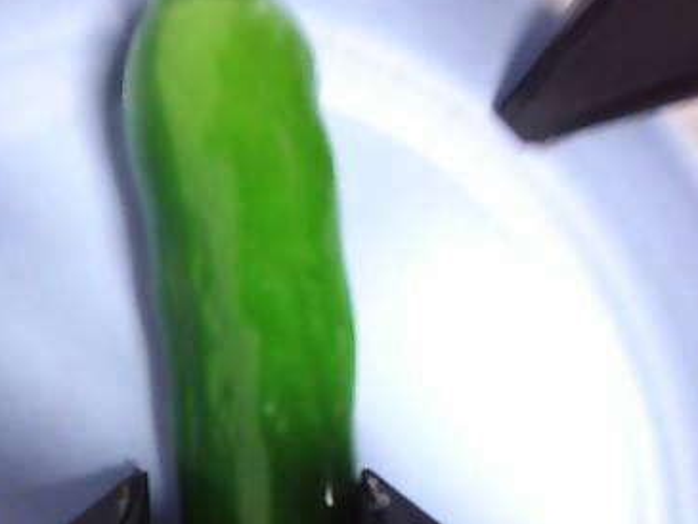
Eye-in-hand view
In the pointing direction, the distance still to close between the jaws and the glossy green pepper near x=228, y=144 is 1.6cm.
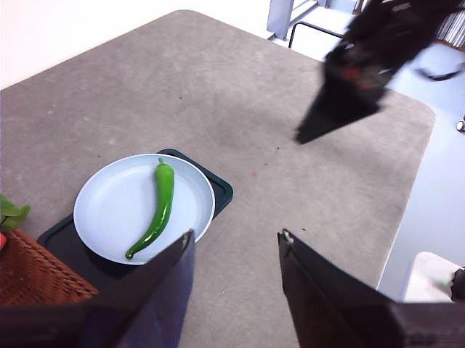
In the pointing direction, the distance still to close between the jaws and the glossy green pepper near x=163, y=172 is 39.3cm.
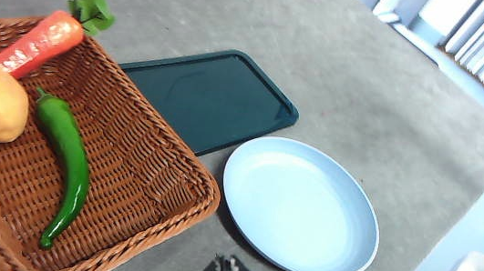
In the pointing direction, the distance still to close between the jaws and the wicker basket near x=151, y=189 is 28.2cm.
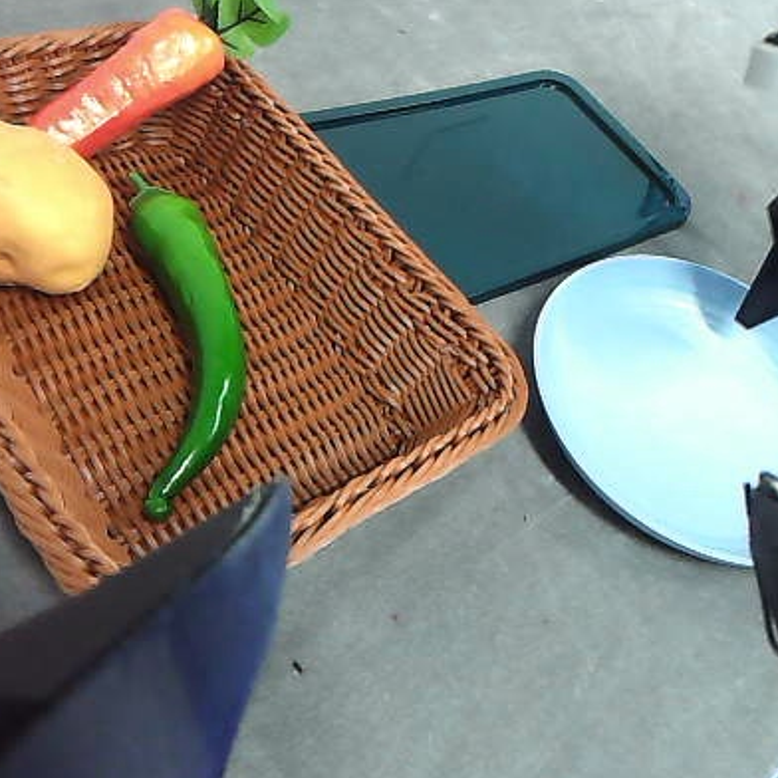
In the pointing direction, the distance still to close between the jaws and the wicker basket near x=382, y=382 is 27.7cm.
